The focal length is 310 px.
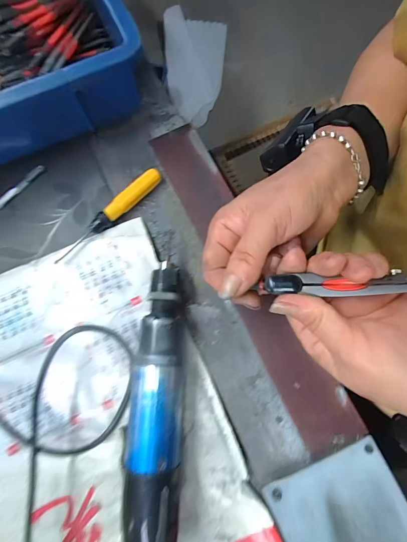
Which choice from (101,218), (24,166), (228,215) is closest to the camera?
(228,215)

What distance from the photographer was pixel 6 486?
0.814 ft

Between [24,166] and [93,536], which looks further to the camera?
[24,166]

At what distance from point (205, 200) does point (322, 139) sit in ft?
0.385

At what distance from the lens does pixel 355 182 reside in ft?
0.782

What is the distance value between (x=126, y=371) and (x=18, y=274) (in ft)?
0.446

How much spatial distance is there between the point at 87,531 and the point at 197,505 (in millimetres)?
87

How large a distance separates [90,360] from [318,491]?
0.677 ft

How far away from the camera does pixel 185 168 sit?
0.312m

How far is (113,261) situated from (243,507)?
22.6cm

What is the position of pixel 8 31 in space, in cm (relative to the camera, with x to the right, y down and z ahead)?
(-16.5, -20.3, 26.4)

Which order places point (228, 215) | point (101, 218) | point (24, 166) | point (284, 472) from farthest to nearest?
point (24, 166)
point (101, 218)
point (284, 472)
point (228, 215)

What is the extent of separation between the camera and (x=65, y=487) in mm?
247

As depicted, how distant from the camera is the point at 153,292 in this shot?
0.824 ft

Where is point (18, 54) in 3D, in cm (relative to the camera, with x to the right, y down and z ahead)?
(-15.7, -18.4, 26.5)

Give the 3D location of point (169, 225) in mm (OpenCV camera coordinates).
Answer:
(-32, -44, 299)

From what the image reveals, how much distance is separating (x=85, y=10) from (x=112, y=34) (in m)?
0.028

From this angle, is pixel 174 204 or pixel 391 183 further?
pixel 174 204

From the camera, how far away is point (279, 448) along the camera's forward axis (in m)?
0.251

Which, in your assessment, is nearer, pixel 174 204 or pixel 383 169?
pixel 383 169

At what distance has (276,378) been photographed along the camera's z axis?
264 mm

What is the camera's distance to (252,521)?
0.235 m

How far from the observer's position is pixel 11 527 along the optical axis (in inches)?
9.57
